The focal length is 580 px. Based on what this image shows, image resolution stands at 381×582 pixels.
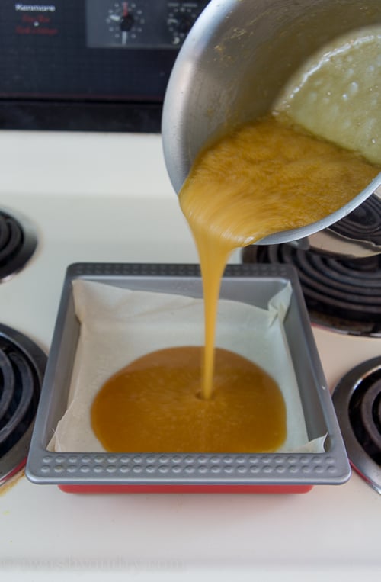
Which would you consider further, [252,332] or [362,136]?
[252,332]

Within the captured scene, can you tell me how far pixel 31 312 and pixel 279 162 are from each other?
330mm

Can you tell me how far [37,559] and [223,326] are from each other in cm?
37

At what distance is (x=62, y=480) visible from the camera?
0.46 metres

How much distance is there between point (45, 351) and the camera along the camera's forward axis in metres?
0.62

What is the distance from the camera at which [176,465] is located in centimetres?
47

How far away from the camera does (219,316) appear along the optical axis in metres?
0.74

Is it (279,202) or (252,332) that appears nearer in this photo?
(279,202)

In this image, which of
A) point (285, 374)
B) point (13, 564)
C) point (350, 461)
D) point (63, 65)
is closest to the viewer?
point (13, 564)

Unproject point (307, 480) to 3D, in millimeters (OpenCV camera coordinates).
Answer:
(94, 152, 462)

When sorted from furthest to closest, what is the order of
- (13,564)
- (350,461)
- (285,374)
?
(285,374) > (350,461) > (13,564)

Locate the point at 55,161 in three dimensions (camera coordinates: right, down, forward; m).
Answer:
(-0.20, -0.19, 0.85)

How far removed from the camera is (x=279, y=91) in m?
0.62

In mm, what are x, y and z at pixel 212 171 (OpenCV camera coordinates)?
(22, -120, 576)

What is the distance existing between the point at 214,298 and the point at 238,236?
87 mm

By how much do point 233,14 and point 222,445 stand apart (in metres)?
0.41

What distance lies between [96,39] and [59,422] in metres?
0.50

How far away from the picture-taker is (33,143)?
2.74ft

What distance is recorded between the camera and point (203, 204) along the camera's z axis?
1.85ft

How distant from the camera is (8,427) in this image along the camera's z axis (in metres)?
0.53

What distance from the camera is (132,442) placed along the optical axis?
57 cm

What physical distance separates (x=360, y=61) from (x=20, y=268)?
0.46 metres

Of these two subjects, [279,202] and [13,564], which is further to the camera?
[279,202]
